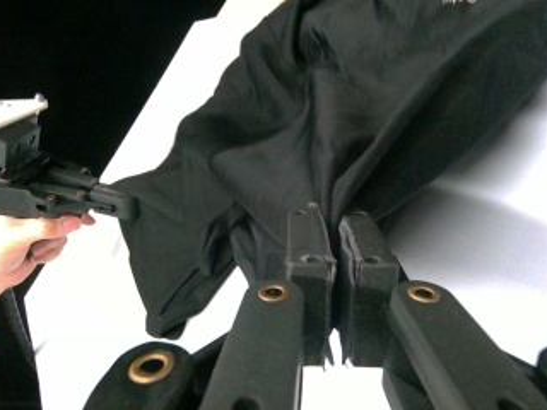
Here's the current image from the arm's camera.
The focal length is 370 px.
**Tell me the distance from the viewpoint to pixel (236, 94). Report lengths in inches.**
13.9in

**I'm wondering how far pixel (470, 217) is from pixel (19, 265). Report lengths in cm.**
40.8cm

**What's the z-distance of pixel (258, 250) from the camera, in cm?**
24.5cm

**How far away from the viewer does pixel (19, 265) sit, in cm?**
38.0cm

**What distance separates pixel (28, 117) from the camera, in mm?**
346mm

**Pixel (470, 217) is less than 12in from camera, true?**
yes

